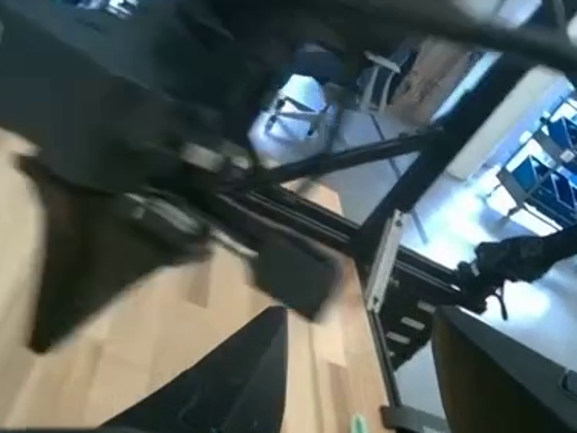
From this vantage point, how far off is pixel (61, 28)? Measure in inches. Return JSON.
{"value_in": 5.4}
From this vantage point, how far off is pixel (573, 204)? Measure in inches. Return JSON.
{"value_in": 173.0}
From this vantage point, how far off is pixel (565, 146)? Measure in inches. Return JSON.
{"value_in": 170.5}
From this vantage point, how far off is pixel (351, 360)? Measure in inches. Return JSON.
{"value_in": 22.9}
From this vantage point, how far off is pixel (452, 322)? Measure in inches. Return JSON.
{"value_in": 3.6}
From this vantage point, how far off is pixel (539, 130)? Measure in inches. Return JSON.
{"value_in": 175.6}
